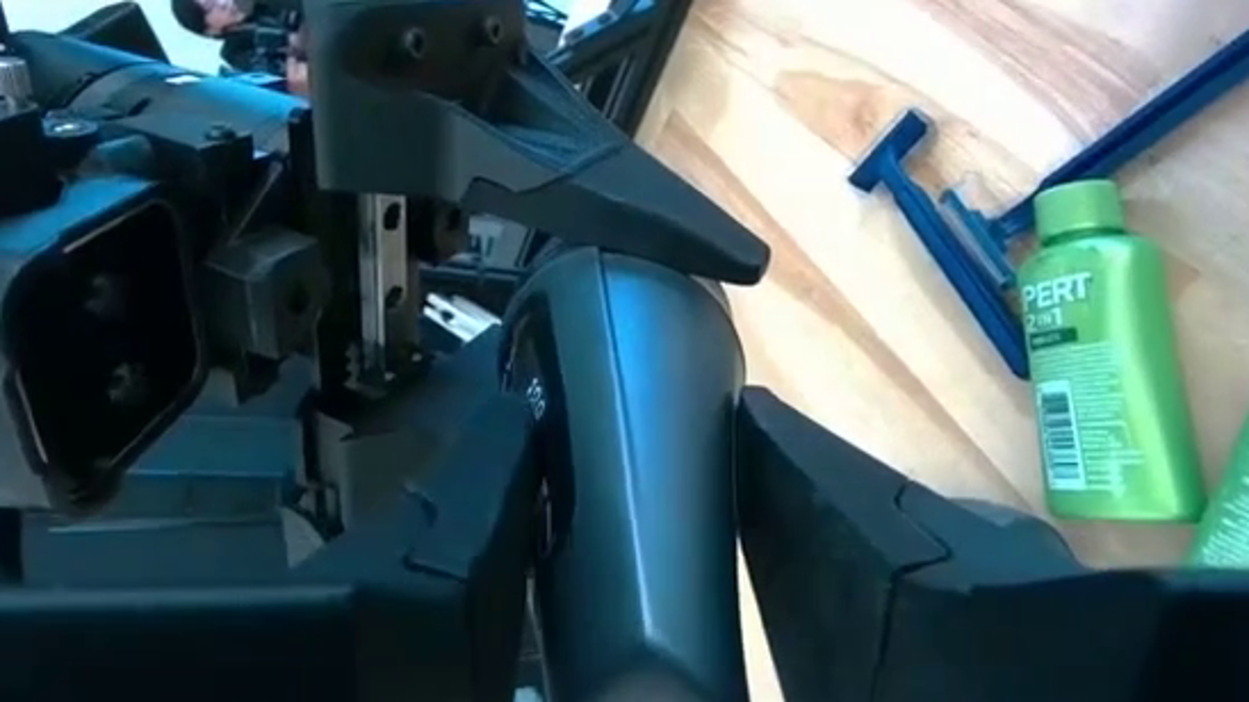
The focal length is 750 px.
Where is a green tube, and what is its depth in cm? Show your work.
Pixel: (1117, 445)
Opposite edges: (1084, 184), (1128, 518)
Apparent span = √((1128 − 1084)² + (518 − 184)²) = 337 px
Physical span ≈ 9.7 cm
Depth = focal length × physical span ÷ apparent span = 750 × 9.7 ÷ 337 = 21.6 cm
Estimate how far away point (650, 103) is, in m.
0.51
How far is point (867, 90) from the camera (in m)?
0.33
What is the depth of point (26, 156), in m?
0.12
